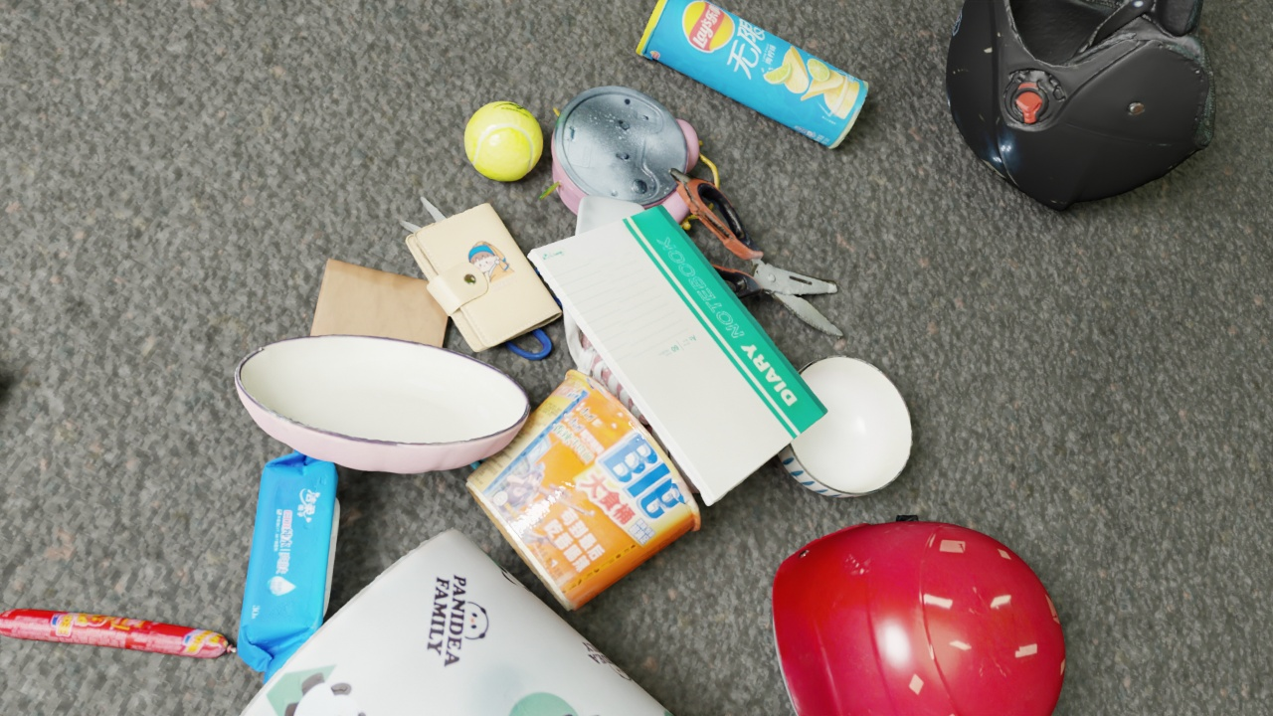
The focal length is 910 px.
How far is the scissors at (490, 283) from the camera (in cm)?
75.5
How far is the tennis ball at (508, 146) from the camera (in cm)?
76.8
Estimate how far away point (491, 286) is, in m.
0.72
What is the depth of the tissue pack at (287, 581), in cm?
61.4
